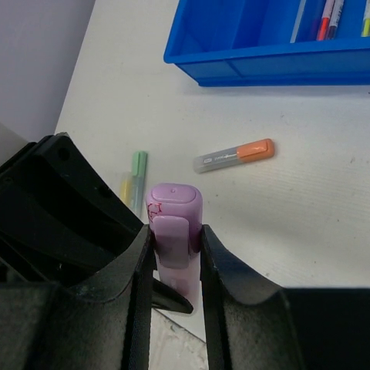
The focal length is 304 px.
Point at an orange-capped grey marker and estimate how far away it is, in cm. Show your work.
Position in the image: (234, 157)
Edge pixels: (193, 167), (275, 146)
Size in the image = sqrt((275 - 193)^2 + (167 - 146)^2) = 85 px
Physical size ≈ 11.9 cm
Depth = focal length * physical size / size in the image = 304 * 11.9 / 85 = 42.6 cm
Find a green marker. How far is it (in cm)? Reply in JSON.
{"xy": [137, 165], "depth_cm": 50.4}
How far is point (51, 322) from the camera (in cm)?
3.7
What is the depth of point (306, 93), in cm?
37.1
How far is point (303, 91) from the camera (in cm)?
37.4
